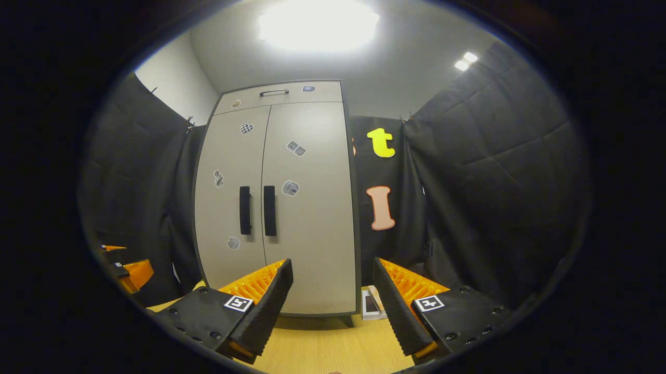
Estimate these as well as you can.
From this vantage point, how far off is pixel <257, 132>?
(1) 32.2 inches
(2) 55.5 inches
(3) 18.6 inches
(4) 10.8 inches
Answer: 3
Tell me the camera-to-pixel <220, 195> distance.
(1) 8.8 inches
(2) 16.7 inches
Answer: 2
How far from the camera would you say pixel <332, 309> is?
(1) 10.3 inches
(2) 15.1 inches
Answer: 2
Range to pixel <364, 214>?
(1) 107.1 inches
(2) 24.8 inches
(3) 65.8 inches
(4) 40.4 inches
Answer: 4
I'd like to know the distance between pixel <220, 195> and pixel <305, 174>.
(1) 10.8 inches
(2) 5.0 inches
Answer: 1
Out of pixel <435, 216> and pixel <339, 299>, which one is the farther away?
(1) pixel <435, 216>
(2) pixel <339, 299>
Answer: 1
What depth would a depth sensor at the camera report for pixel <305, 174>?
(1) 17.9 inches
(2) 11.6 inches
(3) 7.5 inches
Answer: 1
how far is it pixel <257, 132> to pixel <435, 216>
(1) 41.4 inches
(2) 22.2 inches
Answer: 1
